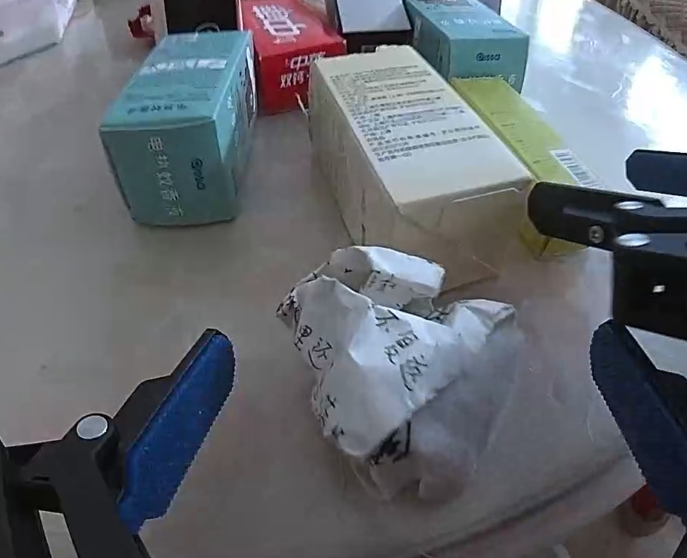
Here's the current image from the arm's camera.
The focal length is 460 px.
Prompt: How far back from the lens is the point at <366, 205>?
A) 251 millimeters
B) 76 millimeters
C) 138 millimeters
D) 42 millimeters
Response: C

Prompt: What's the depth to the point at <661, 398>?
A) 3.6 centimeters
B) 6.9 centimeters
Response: B

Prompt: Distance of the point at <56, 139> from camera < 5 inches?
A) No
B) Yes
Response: A

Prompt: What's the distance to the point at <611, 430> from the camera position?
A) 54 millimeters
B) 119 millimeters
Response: B

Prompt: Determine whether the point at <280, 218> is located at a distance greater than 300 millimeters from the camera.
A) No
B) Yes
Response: A

